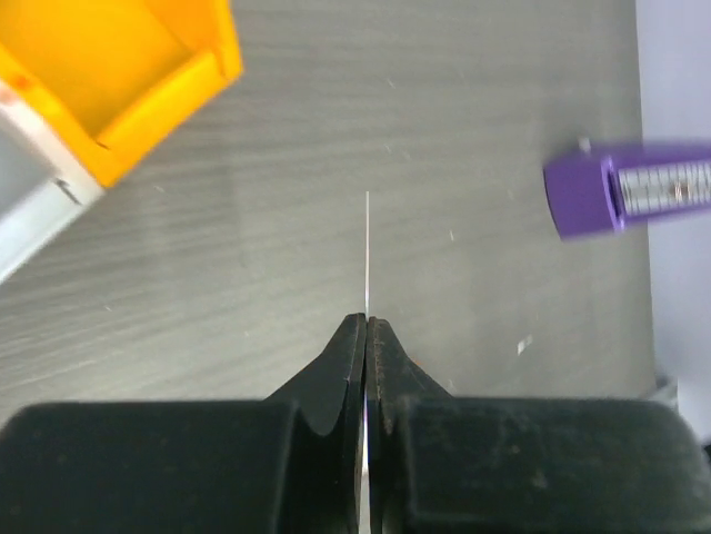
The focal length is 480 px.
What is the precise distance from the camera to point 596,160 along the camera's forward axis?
19.77 inches

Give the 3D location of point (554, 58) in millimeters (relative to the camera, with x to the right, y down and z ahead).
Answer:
(233, -243, 550)

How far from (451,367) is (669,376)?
46.7 cm

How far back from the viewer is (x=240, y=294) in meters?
0.364

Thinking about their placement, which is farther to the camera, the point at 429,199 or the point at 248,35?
the point at 429,199

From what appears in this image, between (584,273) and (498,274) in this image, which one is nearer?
(498,274)

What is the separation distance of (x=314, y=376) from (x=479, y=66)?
1.547ft

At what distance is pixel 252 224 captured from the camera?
367 millimetres

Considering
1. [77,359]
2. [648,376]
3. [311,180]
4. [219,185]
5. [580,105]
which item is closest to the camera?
[77,359]

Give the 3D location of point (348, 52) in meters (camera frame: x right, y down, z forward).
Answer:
(-0.006, -0.180, 0.404)

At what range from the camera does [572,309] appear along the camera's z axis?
1.912 feet

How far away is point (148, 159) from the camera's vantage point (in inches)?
12.88

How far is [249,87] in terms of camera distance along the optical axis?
1.187 feet

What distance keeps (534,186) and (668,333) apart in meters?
0.378

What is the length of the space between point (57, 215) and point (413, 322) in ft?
0.973

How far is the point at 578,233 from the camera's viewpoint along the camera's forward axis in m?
0.547

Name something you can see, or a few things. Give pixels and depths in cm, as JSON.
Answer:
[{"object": "purple stand", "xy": [668, 184], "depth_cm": 46.2}, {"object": "thin card", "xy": [367, 256], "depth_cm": 42.1}, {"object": "orange bin", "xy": [123, 78], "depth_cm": 31.4}]

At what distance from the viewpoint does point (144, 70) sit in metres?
0.320
